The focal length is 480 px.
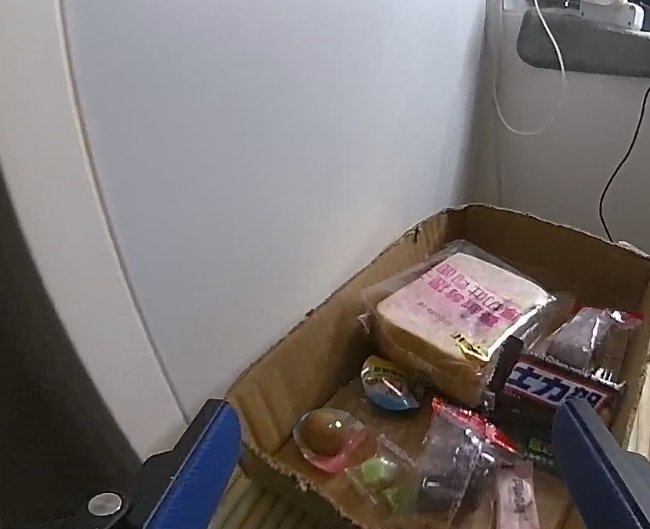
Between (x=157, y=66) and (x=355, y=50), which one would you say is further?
(x=355, y=50)

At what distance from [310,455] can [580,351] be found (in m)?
0.164

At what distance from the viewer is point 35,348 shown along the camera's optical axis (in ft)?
0.611

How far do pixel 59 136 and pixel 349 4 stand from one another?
0.232 metres

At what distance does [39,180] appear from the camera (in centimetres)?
14.7

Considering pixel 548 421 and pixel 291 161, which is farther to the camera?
pixel 291 161

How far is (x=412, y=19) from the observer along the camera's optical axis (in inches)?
15.83

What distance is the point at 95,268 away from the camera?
0.179 meters

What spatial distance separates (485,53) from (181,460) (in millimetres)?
684

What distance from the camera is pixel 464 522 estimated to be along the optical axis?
0.666 ft

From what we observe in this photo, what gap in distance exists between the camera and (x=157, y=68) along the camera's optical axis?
188 millimetres

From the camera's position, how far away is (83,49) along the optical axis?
0.497ft

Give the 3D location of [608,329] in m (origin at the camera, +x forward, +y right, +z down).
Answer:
(0.256, 0.171, 0.039)

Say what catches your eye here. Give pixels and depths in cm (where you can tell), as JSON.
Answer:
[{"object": "jelly cup", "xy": [328, 434], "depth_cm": 24.6}, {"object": "white wall", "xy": [264, 69], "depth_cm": 25.1}, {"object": "dark chocolate bar", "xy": [554, 394]}, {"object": "window sill", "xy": [635, 48]}, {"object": "shallow cardboard box", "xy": [637, 352]}]

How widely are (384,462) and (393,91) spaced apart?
311 mm

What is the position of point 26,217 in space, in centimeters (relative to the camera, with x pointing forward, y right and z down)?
(14.4, -10.5, -1.7)

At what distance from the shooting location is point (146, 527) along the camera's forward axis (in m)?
0.070

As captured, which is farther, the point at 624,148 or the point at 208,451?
the point at 624,148
